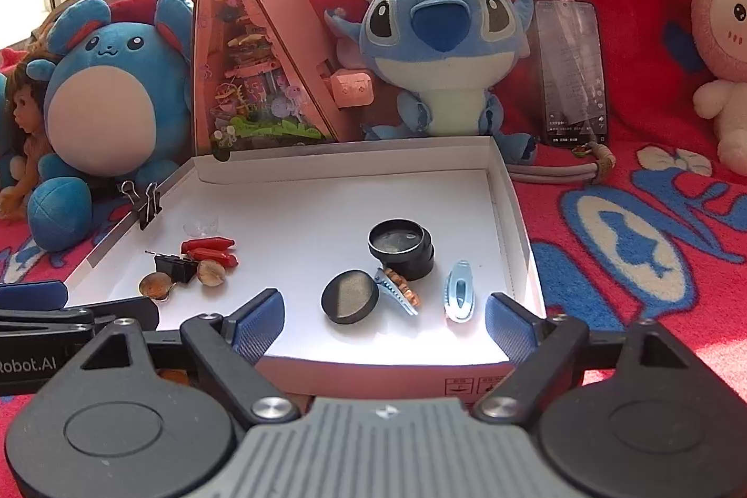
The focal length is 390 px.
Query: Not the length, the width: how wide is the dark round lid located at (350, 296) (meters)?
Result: 0.033
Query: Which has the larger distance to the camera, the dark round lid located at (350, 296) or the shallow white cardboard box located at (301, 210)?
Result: shallow white cardboard box
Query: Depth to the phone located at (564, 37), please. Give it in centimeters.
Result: 36.1
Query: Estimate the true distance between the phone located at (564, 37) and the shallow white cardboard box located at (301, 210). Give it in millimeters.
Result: 318
